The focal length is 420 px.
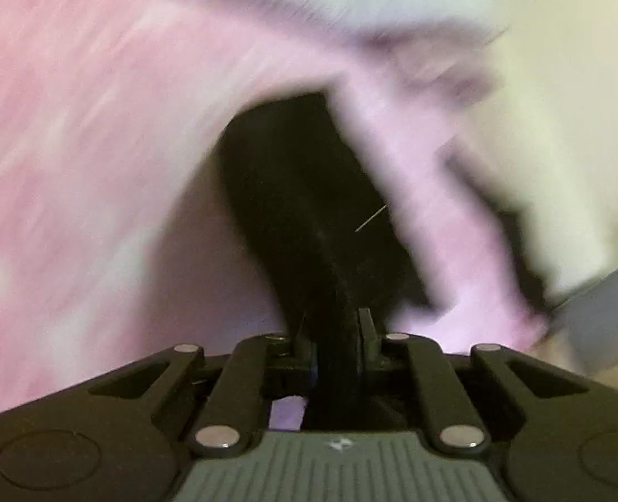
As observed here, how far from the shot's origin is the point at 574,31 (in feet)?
3.25

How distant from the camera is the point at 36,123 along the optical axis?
0.29 m

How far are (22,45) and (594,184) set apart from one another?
53.98 inches

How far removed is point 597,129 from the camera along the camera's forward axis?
1012 millimetres

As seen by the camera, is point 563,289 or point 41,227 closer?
point 41,227

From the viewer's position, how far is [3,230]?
0.811 feet

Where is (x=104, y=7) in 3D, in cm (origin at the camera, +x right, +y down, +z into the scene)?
(-24.0, -27.0, 37.6)

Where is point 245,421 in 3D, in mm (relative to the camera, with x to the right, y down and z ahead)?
(-12, 30, 69)

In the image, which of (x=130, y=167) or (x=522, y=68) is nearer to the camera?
(x=130, y=167)

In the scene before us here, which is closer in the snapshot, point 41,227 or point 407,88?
point 41,227

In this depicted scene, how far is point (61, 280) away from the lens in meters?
0.27

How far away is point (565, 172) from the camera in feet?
3.27

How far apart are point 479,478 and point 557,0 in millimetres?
1484

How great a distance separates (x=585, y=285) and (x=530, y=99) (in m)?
0.56

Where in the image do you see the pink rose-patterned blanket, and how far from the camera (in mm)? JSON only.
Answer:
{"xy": [41, 167], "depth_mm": 285}

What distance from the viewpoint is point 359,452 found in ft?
0.20

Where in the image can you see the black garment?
(309, 195)

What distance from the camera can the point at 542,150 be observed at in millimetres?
1016

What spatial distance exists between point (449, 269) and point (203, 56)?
1.822 feet
